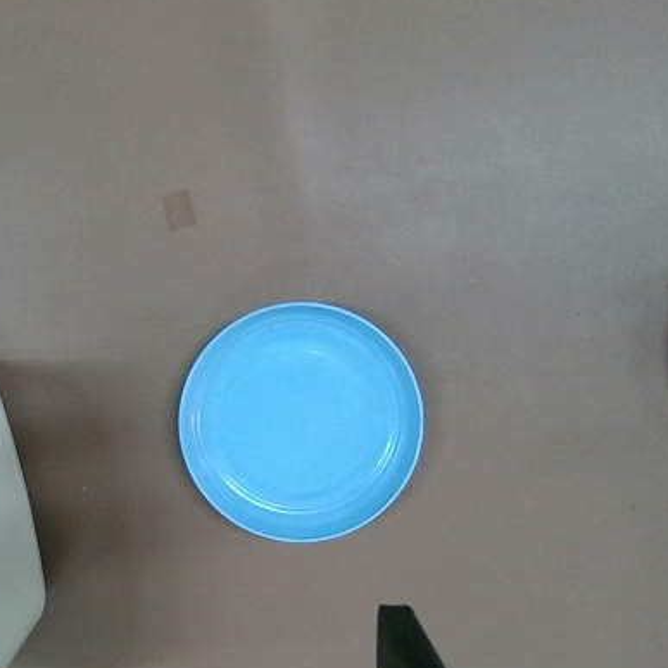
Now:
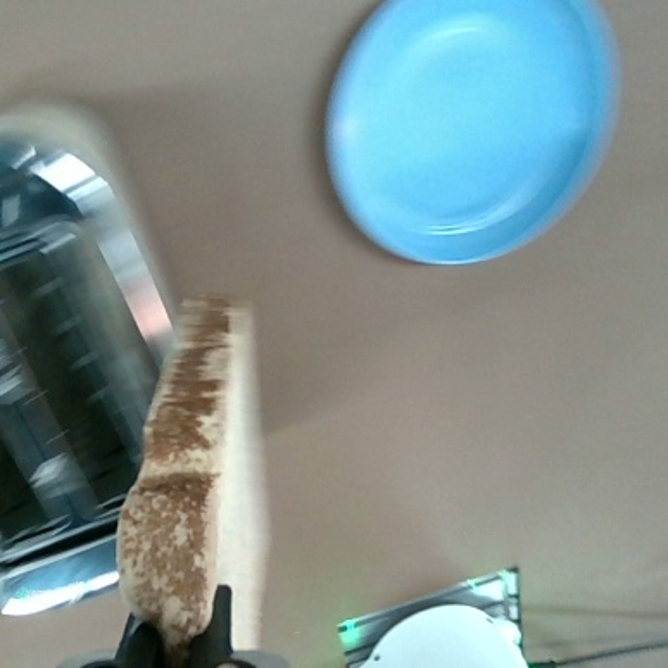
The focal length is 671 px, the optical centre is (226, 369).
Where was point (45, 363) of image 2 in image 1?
out of view
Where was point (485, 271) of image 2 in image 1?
[330, 553]
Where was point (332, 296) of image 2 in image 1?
[184, 550]
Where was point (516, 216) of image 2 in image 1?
[350, 508]
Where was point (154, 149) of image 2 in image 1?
[45, 406]
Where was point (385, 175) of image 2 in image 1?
[230, 454]
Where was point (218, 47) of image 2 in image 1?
[102, 340]
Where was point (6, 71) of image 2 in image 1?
out of view
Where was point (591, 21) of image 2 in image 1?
[403, 358]
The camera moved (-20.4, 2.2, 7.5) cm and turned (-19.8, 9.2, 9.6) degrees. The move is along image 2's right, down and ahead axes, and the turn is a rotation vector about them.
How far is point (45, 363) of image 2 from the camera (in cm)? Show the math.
Match in image 1: out of view, so can't triangulate
Depth ≈ 31.6 cm
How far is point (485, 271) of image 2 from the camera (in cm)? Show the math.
Match in image 1: (330, 553)
Lens distortion: small
Without the rotation = (330, 553) rotated by (19.8, -9.2, -9.6) degrees = (228, 306)
Shift in x = 228 - 485 = -257 px
Pixels from centre = 228 - 226 = 2 px
Depth = (focal length × move right - pixels from centre × move ahead) / shift = (671 × (-20.4) - 2 × 7.5) / (-257) = (-13688.4 - 15) / (-257) = -13703.4 / (-257) = 53.3 cm
